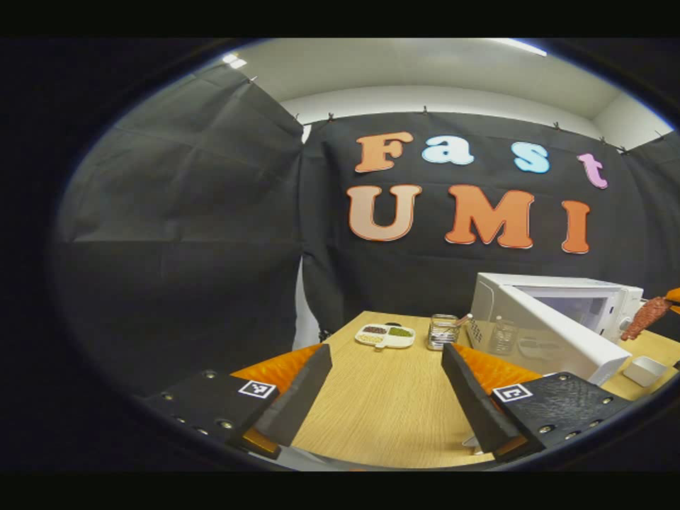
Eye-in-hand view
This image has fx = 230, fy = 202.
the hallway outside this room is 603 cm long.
**How much distance lies between the wooden table at pixel [383, 404] and point [388, 344], point to point in inches? Round it.**
10 inches

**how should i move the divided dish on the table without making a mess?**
keep it level and move slowly

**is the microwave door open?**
yes, the microwave door is open.

**Nearer to camera: the wooden table at pixel [383, 404], or the divided snack plate at pixel [386, 335]?**
the wooden table

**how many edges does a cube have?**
a cube has 12 edges.

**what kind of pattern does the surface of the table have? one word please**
woodgrain

**Please tell me the depth of point [529, 148] as seen from the camera. (Unit: inches) Round it.**
26 inches

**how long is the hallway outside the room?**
the hallway is 603 cm long.

